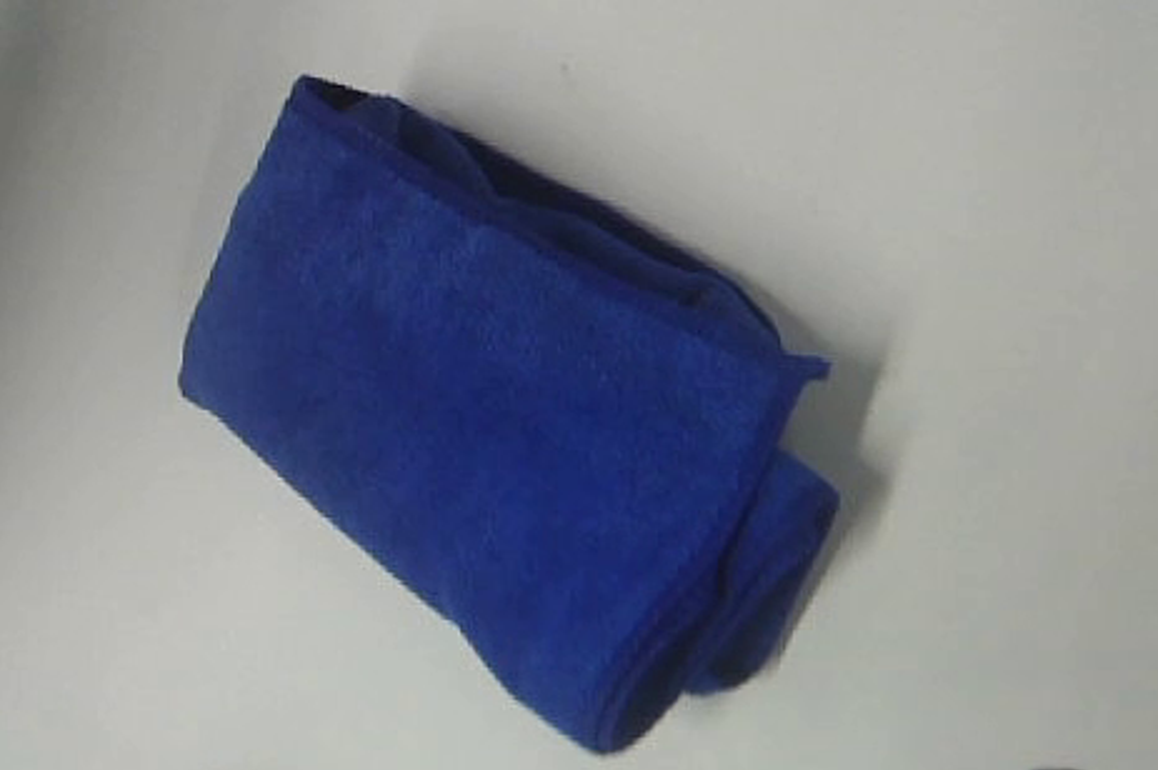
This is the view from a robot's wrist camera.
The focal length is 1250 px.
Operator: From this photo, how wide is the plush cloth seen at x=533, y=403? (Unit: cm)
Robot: 10.8 centimeters
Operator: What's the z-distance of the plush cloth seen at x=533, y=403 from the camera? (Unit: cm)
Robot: 26.9 centimeters
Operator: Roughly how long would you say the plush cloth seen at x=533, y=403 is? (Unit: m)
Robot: 0.163 meters
